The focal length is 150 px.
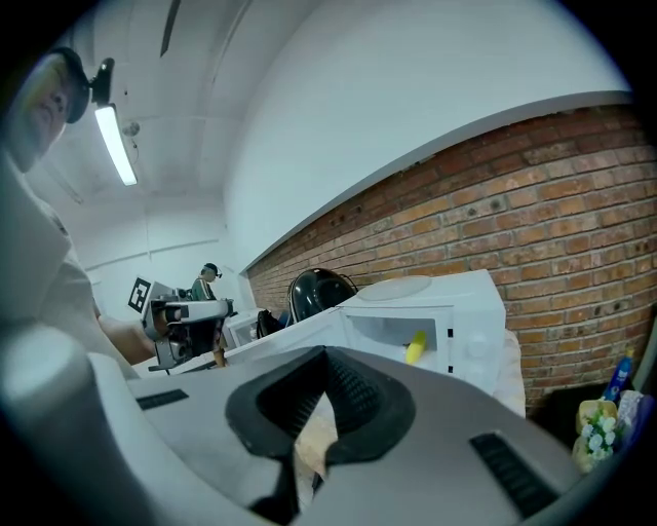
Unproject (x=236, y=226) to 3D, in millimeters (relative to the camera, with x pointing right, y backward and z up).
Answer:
(-1280, -1943, 548)

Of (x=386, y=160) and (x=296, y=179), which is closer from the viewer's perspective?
(x=386, y=160)

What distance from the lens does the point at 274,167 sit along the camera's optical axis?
0.950 metres

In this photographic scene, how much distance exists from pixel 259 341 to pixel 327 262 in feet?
2.160

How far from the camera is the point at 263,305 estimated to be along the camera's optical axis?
222.9 cm

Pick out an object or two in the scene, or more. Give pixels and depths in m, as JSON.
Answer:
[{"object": "corn", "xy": [416, 348], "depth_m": 0.417}, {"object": "microwave", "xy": [441, 297], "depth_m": 0.297}]

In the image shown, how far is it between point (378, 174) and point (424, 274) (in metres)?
0.421

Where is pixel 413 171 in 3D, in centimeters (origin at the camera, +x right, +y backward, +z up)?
(32.0, -49.5, 36.1)

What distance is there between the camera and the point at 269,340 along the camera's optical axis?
0.365m

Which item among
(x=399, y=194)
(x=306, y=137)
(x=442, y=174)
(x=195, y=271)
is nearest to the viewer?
(x=442, y=174)

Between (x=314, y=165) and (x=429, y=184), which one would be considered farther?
(x=314, y=165)

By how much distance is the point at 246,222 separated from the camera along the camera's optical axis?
157.1 cm

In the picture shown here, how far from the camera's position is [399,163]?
1.462 feet

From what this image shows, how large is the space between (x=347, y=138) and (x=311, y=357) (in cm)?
71.8

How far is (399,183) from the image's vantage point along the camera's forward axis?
0.547 m

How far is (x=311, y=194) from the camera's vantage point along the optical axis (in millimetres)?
738

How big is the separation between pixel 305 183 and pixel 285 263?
78.5 centimetres

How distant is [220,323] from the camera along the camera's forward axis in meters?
0.225
